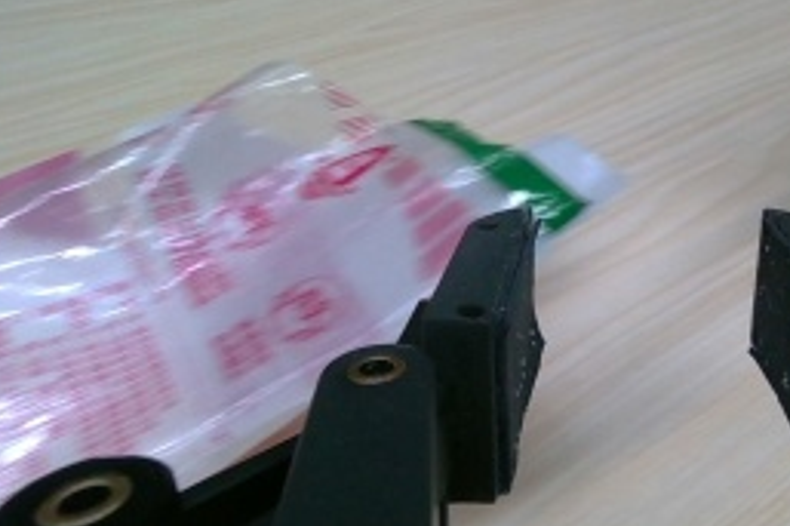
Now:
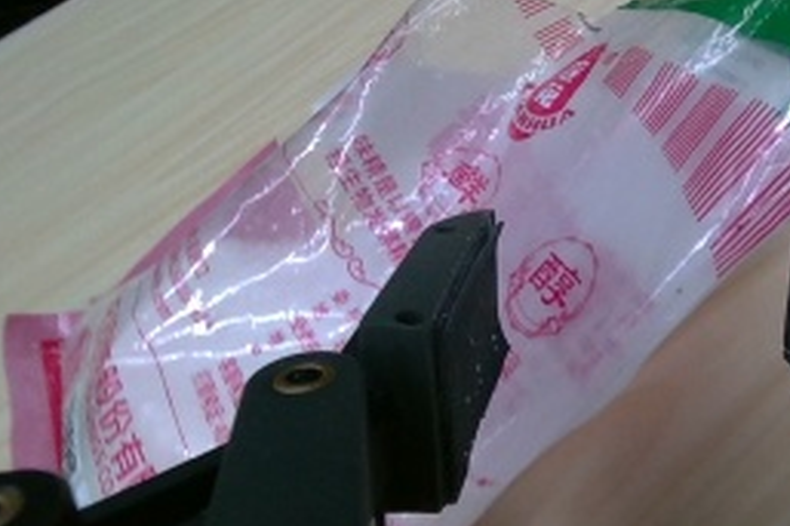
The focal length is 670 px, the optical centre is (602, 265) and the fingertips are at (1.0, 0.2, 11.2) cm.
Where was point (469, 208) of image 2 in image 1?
[252, 239]
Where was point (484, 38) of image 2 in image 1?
[296, 115]
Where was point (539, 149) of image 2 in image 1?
[322, 209]
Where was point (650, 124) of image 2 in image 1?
[410, 212]
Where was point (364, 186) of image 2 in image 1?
[163, 203]
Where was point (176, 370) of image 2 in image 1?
out of view
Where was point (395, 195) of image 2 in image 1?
[189, 216]
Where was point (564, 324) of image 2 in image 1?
[311, 335]
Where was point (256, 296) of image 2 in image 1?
[37, 273]
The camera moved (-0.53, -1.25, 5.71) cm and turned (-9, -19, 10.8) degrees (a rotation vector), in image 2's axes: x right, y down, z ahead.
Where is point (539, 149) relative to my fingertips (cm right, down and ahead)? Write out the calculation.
Same point in image 1: (322, 209)
Lens distortion: small
Without the rotation = (322, 209) rotated by (9, 19, -10.8) degrees = (540, 140)
Shift in y = 140 - 149 = -9 px, too small to triangulate
Estimated depth ≈ 14.2 cm
Right of the camera = (x - centre x) × depth / focal length = (539 - 602) × 14.2 / 670 = -1.3 cm
Down from the camera = (y - centre y) × depth / focal length = (149 - 265) × 14.2 / 670 = -2.5 cm
Offset = (right, down, depth) - fingertips = (-1.3, -2.5, 14.2) - (1.0, 0.2, 11.2) = (-2.3, -2.7, 3.0) cm
Would closing now pinch that exact spot? no
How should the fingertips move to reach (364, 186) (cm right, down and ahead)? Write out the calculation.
Same point in image 1: (163, 203)
Lens distortion: small
Without the rotation = (163, 203) rotated by (9, 19, -10.8) degrees = (415, 165)
Shift in x = 415 - 364 = 51 px
Pixels from centre = 415 - 602 = -187 px
Depth = (focal length × move right - pixels from centre × move ahead) / shift = (670 × (-0.53) - (-187) × 5.71) / 51 = (-355.1 - (-1067.77)) / 51 = 712.67 / 51 = 14.0 cm
Right of the camera = (x - centre x) × depth / focal length = (364 - 602) × 14.0 / 670 = -5.0 cm
Down from the camera = (y - centre y) × depth / focal length = (186 - 265) × 14.0 / 670 = -1.7 cm
Offset = (right, down, depth) - fingertips = (-5.0, -1.7, 14.0) - (1.0, 0.2, 11.2) = (-6.0, -1.9, 2.8) cm
Would closing now pinch that exact spot? no
